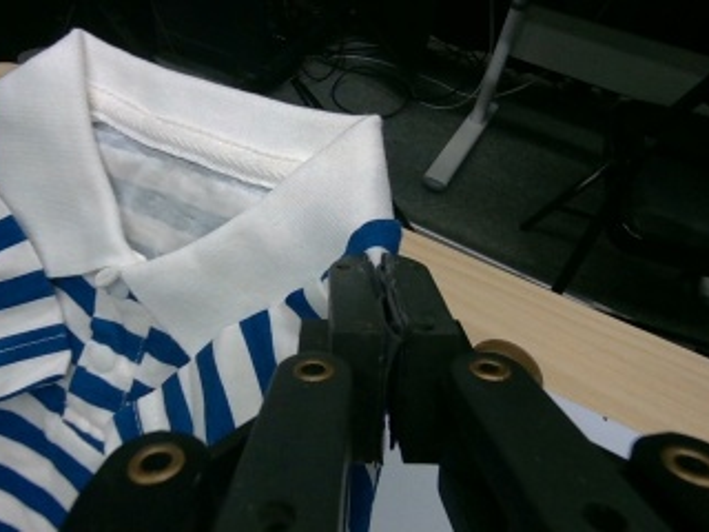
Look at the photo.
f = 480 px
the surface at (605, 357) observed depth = 33.1 cm
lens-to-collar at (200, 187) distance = 13.9 cm
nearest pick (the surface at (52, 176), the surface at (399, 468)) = The surface at (52, 176)
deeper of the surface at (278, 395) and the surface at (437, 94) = The surface at (437, 94)
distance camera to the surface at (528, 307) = 35.1 cm
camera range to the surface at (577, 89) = 170.6 cm
